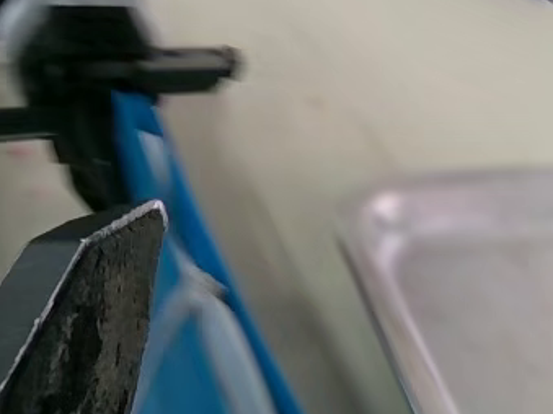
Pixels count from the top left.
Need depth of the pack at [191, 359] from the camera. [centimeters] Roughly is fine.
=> 17
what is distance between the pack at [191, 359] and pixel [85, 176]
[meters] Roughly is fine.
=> 0.10
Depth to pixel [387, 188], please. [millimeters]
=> 315
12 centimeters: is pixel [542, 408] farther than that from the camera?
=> yep
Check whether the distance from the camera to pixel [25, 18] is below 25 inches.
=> yep
